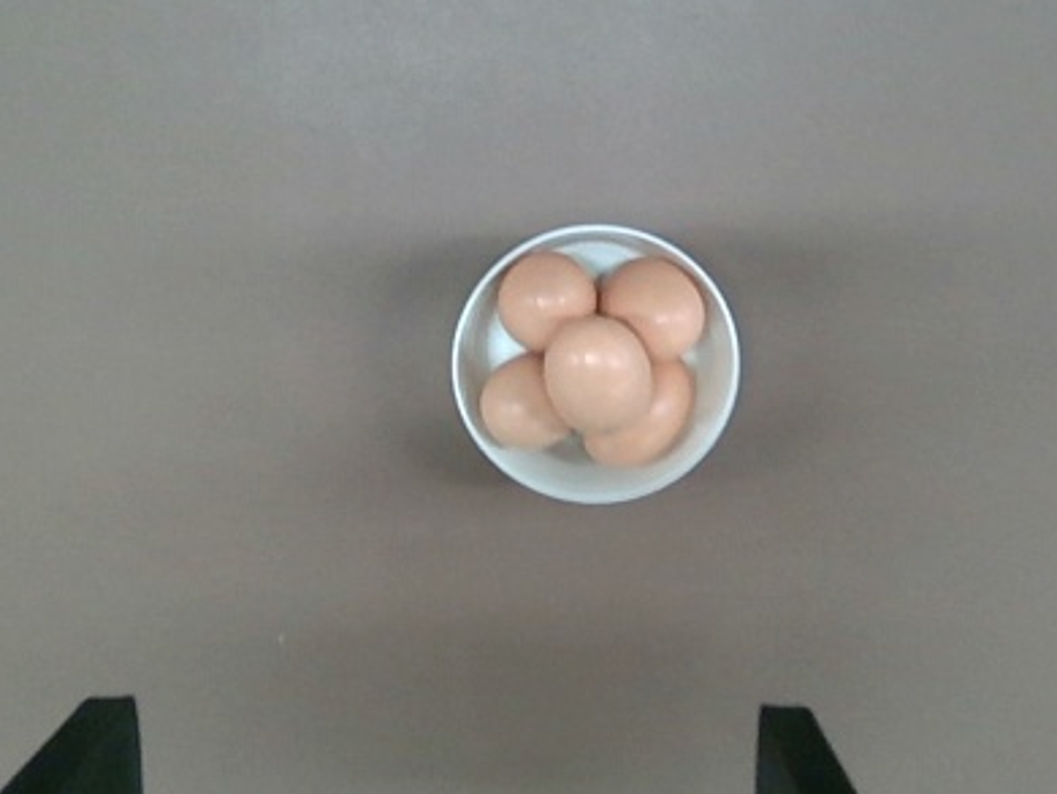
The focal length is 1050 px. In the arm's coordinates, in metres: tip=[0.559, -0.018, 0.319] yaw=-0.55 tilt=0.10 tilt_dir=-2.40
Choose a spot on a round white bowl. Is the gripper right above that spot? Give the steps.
Round white bowl: pixel (464, 369)
Where the gripper would land: (513, 344)
Error right in the picture: about -0.021 m
Error up in the picture: about -0.013 m
Picture right, in the arm's axes = (cos(yaw), sin(yaw)) = (cos(-0.55), sin(-0.55)) = (0.853, -0.523)
Picture up, in the arm's axes = (-sin(yaw), cos(yaw)) = (0.523, 0.853)
Move = error right * picture right + error up * picture up = -0.021 * (0.853, -0.523) + (-0.013) * (0.523, 0.853) = (-0.025, 0.000) m
New position = tip + move = (0.559, -0.018) + (-0.025, 0.000) = (0.534, -0.018) m
Length of the move = sqrt((-0.025)^2 + 0.000^2) = 0.025 m
Lined up (within 0.02 m)? 0.025 >= 0.02, so no
